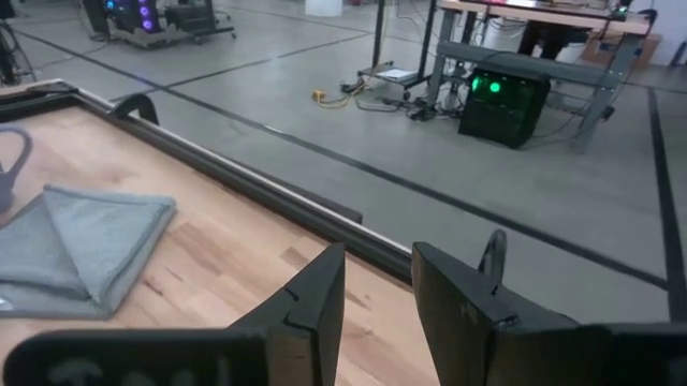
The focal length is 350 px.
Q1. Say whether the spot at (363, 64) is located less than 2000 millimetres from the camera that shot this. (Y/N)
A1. N.

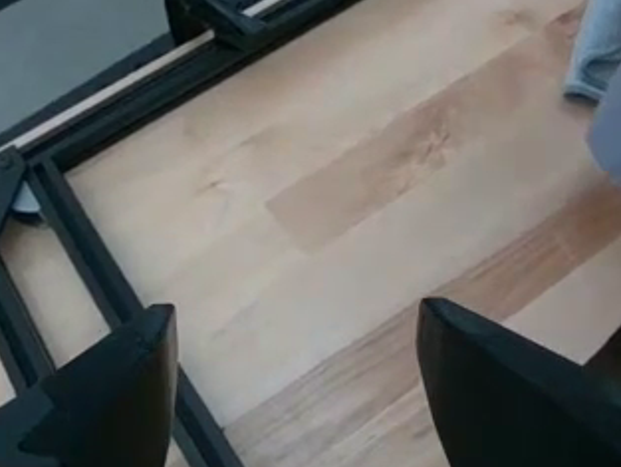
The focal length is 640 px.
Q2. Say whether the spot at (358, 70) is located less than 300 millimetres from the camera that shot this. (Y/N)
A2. N.

